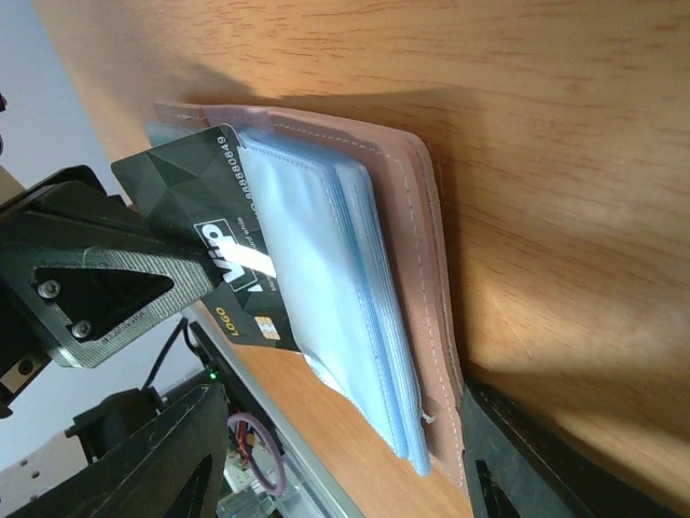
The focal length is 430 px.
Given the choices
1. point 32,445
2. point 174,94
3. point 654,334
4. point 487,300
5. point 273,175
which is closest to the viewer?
point 654,334

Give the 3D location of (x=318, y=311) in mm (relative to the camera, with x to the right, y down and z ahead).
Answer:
(-7, 16, 122)

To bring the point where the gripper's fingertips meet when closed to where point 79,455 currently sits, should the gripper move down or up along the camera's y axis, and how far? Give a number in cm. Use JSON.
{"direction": "down", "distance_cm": 14.5}

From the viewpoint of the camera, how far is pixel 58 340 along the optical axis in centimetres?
16.5

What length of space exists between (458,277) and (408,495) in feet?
0.43

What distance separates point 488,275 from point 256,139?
6.7 cm

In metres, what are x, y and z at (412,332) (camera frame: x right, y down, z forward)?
(0.016, 0.017, 0.094)

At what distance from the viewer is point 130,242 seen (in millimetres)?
150

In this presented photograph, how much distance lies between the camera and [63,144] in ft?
1.80

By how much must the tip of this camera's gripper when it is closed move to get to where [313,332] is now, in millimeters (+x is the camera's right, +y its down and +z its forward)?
(-10, -9, 40)

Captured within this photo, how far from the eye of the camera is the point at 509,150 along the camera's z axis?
2.39 inches

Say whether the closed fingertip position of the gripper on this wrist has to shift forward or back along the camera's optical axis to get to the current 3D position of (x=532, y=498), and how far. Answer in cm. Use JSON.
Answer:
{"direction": "back", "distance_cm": 2.9}

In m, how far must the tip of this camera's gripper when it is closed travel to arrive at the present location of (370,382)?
0.02

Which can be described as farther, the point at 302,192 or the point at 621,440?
the point at 302,192

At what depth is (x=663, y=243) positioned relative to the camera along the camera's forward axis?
0.05 m

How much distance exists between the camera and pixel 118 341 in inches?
6.60

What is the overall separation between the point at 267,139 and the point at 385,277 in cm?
4.6

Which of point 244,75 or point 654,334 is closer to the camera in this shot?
point 654,334

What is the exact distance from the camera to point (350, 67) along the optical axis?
80mm

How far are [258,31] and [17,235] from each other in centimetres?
11.3

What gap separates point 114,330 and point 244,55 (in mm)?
116

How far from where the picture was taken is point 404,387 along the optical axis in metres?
0.10

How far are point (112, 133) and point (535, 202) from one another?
16.52 inches

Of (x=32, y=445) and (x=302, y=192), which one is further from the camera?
(x=32, y=445)

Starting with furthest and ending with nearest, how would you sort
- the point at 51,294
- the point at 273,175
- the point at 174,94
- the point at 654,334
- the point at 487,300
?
the point at 174,94, the point at 51,294, the point at 273,175, the point at 487,300, the point at 654,334

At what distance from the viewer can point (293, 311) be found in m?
0.14

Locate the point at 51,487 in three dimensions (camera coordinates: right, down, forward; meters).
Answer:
(-0.245, 0.194, 0.353)
